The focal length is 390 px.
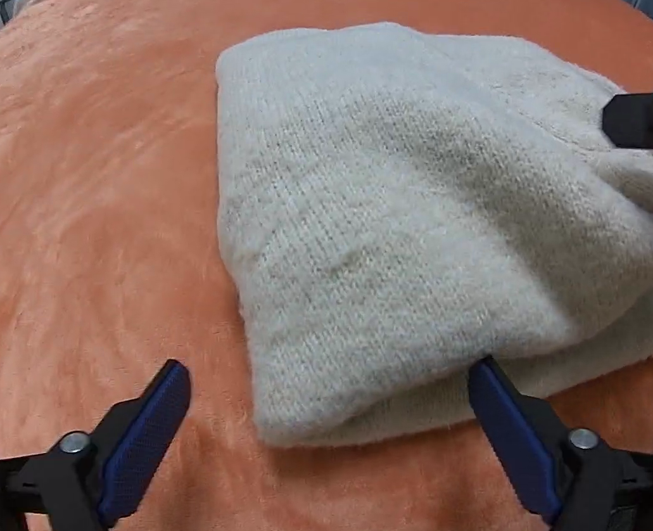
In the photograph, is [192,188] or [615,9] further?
[615,9]

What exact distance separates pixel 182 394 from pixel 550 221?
12.5 centimetres

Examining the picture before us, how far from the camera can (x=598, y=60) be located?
1.125 feet

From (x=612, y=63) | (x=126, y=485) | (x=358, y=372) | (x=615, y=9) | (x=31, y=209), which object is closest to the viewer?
(x=126, y=485)

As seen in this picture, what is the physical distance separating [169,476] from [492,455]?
12.3 cm

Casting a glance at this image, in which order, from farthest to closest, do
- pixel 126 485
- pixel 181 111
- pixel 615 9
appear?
pixel 615 9 > pixel 181 111 > pixel 126 485

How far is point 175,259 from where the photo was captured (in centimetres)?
17.8

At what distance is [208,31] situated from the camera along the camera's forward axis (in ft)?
1.117

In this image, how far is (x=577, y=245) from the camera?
0.340 feet

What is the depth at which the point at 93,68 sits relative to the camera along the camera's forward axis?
1.014 feet

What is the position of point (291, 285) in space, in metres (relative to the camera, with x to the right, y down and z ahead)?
(-0.011, 0.006, 0.116)

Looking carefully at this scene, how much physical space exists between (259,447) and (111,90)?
312 millimetres

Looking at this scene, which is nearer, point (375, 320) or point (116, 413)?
point (116, 413)

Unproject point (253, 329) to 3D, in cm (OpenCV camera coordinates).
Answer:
(-2.3, 2.0, 12.1)

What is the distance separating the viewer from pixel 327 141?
5.23 inches

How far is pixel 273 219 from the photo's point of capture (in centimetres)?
12.6

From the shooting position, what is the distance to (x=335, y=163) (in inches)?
5.05

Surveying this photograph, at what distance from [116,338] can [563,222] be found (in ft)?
0.587

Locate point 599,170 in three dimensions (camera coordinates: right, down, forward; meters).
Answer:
(0.096, -0.033, 0.109)

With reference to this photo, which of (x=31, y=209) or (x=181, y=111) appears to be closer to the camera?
(x=31, y=209)

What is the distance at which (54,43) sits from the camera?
0.370m

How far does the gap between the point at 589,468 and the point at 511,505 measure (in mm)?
83

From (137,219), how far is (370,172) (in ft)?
0.448
